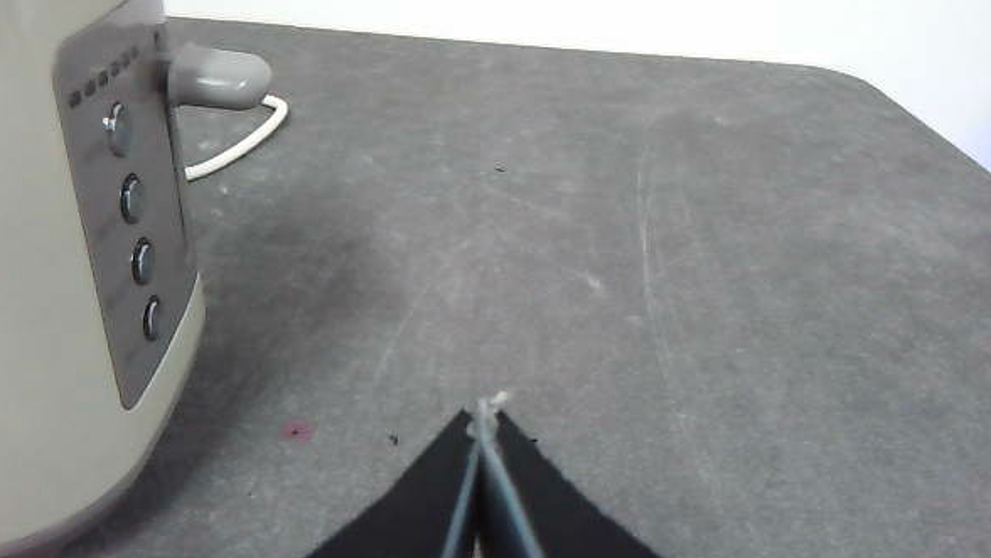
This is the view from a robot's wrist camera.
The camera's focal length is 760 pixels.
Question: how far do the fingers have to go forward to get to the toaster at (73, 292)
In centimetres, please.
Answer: 6.8 centimetres

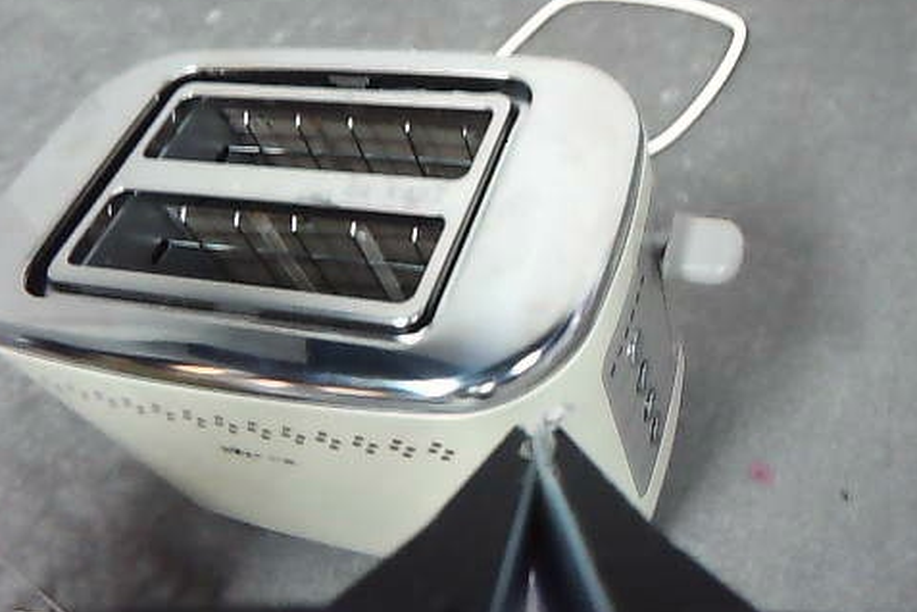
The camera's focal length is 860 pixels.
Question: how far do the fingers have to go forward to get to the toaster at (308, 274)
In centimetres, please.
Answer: 21.4 centimetres

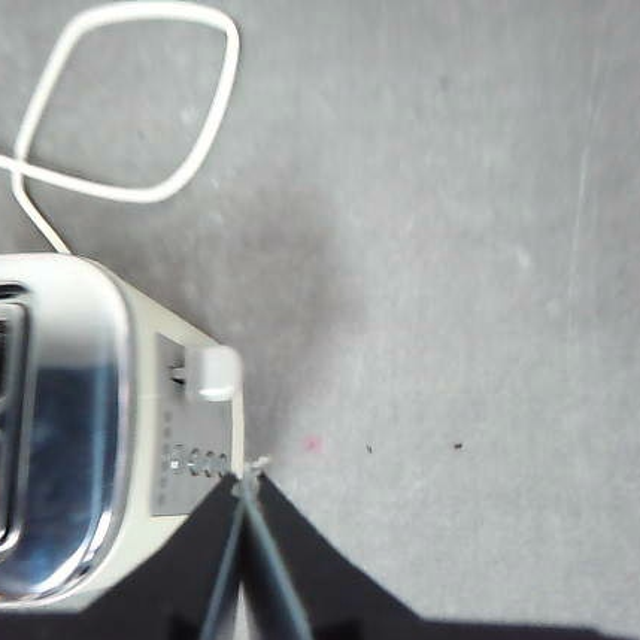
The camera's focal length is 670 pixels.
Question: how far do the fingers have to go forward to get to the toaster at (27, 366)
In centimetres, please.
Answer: 16.1 centimetres

